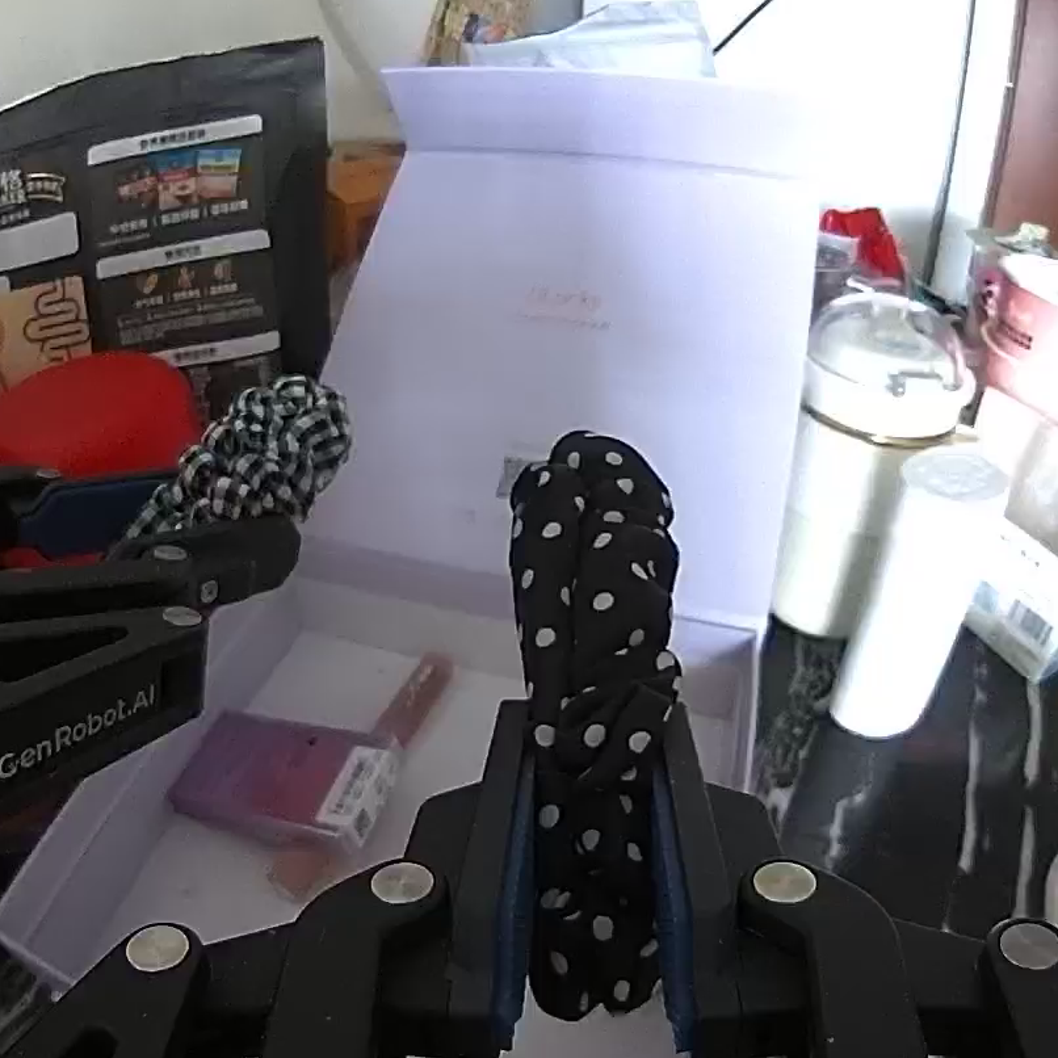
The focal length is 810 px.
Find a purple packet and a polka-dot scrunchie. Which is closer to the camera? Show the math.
Purple packet: pixel (289, 776), depth ≈ 27.8 cm
Polka-dot scrunchie: pixel (596, 668), depth ≈ 11.0 cm
Compare the depths: 11.0 < 27.8
Closer to the camera: polka-dot scrunchie
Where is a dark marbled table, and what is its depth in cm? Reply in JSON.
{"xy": [979, 796], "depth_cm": 31.6}
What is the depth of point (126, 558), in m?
0.143
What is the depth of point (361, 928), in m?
0.067
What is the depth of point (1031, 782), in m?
0.321
